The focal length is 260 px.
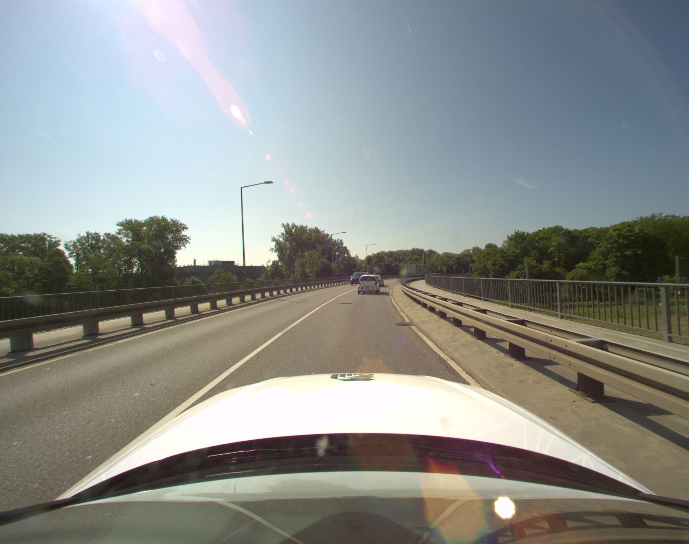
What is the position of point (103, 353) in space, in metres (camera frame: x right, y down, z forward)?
(-4.82, 1.60, 5.36)

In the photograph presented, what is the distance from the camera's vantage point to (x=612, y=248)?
75.5 m

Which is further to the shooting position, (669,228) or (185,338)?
(669,228)

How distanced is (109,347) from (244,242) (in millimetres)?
15902

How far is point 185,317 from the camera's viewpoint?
938 cm

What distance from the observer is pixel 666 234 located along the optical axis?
7586 centimetres

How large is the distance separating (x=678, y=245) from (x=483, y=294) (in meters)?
116

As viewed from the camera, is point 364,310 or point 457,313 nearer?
point 457,313

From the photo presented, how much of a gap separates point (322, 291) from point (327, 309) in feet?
43.8

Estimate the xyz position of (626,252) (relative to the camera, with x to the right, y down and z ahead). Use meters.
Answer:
(79.06, -5.43, 72.75)

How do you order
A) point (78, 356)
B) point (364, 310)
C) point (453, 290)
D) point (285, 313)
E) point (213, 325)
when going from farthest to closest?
point (453, 290)
point (364, 310)
point (285, 313)
point (213, 325)
point (78, 356)

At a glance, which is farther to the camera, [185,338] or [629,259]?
[629,259]

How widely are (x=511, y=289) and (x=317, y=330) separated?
6890mm

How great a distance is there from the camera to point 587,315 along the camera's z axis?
5925 mm

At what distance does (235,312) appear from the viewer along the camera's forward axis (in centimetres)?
1093

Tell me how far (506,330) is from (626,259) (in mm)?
102604

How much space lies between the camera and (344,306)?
12347 mm

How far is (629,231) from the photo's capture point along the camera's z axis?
243 feet

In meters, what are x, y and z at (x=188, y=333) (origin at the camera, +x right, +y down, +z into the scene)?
(-4.11, 1.61, 7.04)

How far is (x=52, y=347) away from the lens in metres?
5.50

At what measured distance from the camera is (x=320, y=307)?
12.0 metres

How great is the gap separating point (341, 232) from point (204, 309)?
35671 millimetres

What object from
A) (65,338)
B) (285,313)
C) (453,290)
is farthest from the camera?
(453,290)
